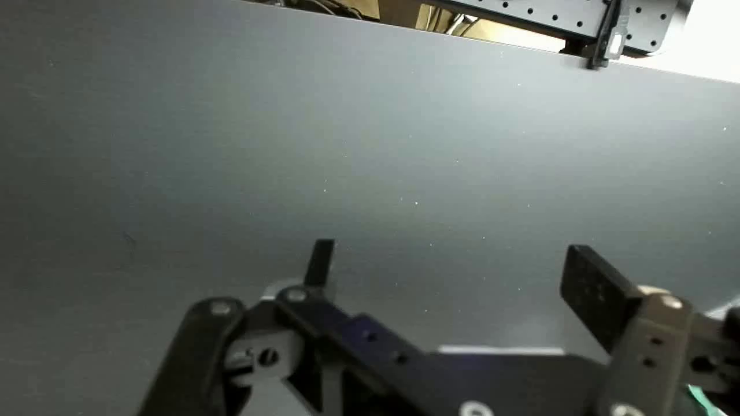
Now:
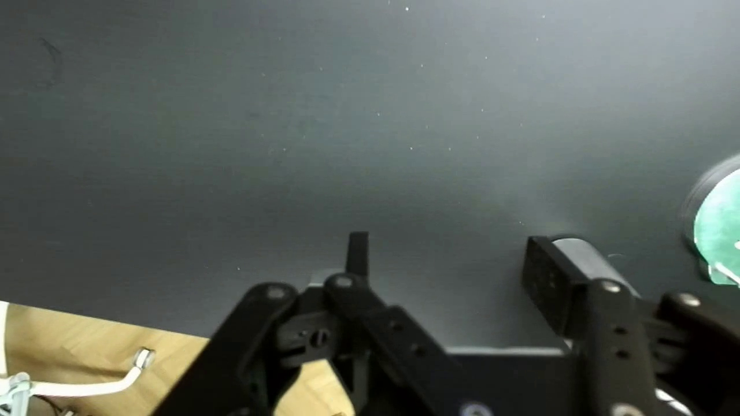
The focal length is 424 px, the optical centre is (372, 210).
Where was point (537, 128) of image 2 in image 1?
[534, 292]
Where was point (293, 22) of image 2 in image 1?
[326, 217]
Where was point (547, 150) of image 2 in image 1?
[544, 310]
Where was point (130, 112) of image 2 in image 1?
[188, 288]
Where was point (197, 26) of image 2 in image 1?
[248, 222]
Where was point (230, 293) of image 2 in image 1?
out of view
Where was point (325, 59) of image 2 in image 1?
[351, 243]
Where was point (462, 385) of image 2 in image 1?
on the gripper
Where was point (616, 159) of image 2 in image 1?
hidden
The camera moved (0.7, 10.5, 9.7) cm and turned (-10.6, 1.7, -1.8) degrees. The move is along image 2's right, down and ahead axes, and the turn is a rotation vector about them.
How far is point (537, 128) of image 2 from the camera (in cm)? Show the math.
Same point in image 1: (534, 292)
Lens distortion: small
With the camera's turn undone = (534, 292) rotated by (10.6, -1.7, 1.8) degrees = (515, 217)
Shift in y = 217 - 128 = 89 px
Pixels from centre = 217 - 210 = 7 px
Depth = (focal length * move down - pixels from centre * move ahead) / shift = (424 * 10.5 - 7 * 9.7) / 89 = (4452 - 67.9) / 89 = 4384.1 / 89 = 49.3 cm
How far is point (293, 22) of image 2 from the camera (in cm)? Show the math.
Same point in image 1: (326, 217)
Lens distortion: small
With the camera's turn undone = (326, 217) rotated by (10.6, -1.7, 1.8) degrees = (313, 136)
Shift in y = 136 - 22 = 114 px
Pixels from centre = 136 - 210 = -74 px
Depth = (focal length * move down - pixels from centre * move ahead) / shift = (424 * 10.5 - (-74) * 9.7) / 114 = (4452 - (-717.8)) / 114 = 5169.8 / 114 = 45.3 cm
